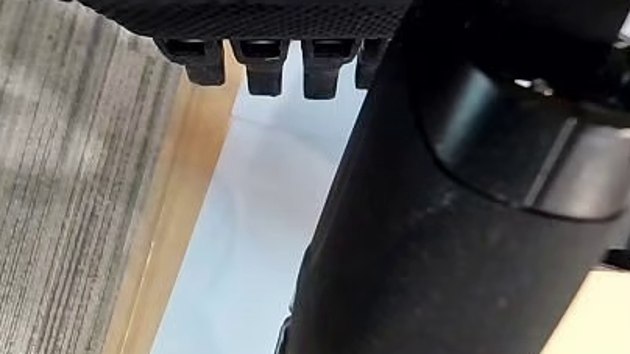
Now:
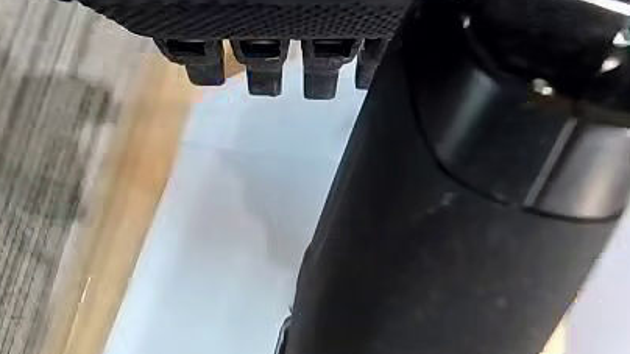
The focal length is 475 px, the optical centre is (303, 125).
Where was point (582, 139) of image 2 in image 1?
on the gripper
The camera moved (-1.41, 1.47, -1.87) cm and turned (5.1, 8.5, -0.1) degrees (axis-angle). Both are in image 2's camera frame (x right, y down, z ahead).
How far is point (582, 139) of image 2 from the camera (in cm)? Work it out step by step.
Same point in image 1: it moves with the camera, so can't triangulate
Depth by eye ≈ 5.5 cm
